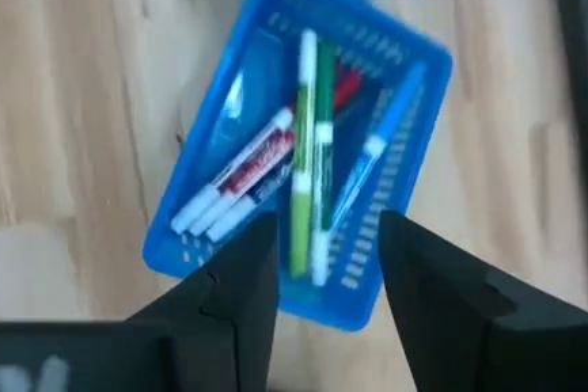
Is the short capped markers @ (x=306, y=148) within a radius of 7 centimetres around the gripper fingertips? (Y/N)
N

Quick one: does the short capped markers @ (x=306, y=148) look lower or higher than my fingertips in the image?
higher

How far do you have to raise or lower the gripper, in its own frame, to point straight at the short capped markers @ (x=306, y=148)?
down: 2.8 centimetres

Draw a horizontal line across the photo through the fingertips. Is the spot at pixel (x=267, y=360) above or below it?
below

